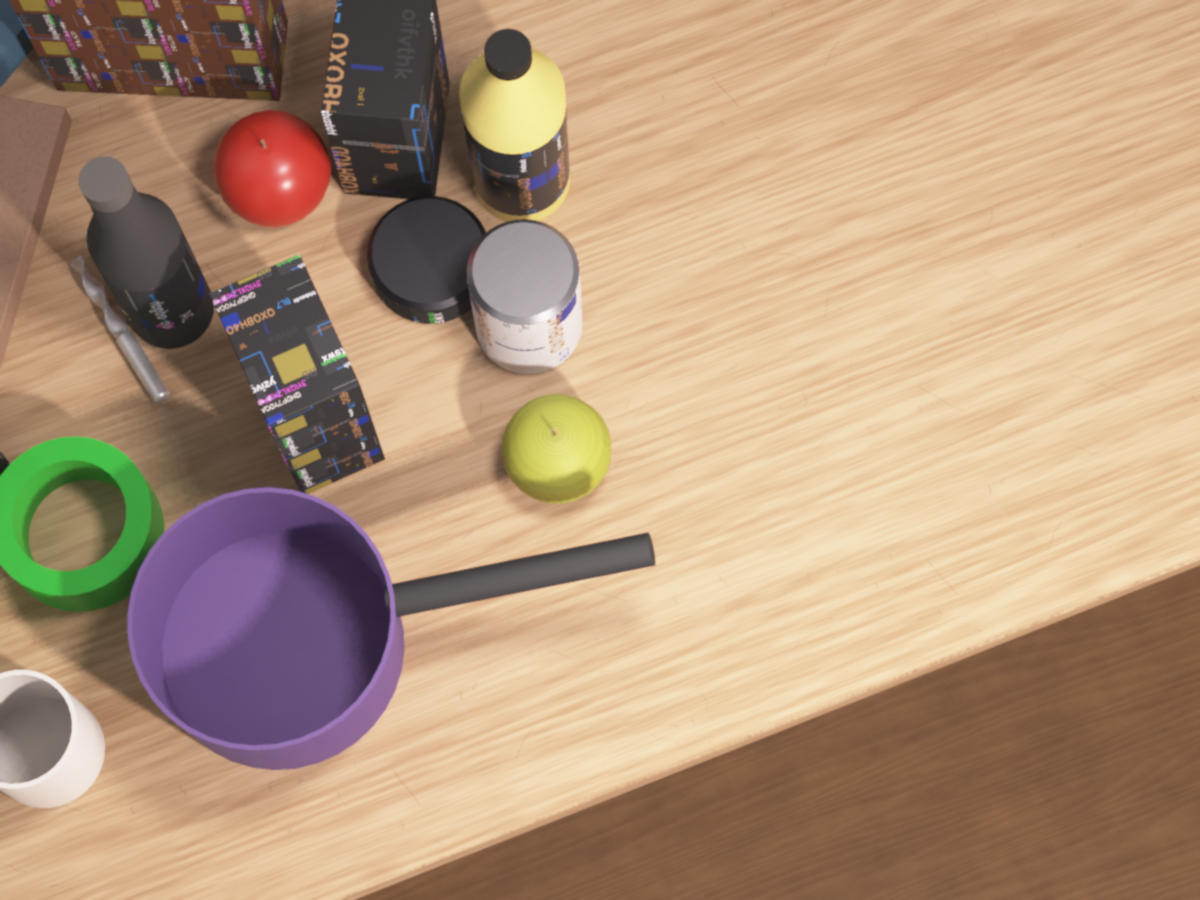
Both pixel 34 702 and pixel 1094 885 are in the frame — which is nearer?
pixel 34 702

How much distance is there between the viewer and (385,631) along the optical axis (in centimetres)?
162.3

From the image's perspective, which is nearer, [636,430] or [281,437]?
[281,437]

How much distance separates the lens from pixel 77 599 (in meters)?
1.600

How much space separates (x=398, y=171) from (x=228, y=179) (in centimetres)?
11.6

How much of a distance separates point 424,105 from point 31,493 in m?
0.371

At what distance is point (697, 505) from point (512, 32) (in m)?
0.347

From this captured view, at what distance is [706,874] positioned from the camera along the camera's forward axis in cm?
250.0

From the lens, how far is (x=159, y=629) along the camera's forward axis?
1.610 meters

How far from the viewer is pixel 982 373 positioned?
1.674m

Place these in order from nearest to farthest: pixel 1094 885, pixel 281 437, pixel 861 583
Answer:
pixel 281 437 → pixel 861 583 → pixel 1094 885

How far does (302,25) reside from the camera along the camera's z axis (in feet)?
5.759

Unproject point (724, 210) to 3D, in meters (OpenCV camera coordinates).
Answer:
(0.088, -0.169, 1.711)

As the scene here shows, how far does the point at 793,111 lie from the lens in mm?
1732

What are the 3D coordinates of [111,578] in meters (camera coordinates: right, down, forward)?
(-0.321, 0.084, 1.590)

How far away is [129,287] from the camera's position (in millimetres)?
1569

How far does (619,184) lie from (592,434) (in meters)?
0.213

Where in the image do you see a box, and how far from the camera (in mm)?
[299, 374], 1504 mm
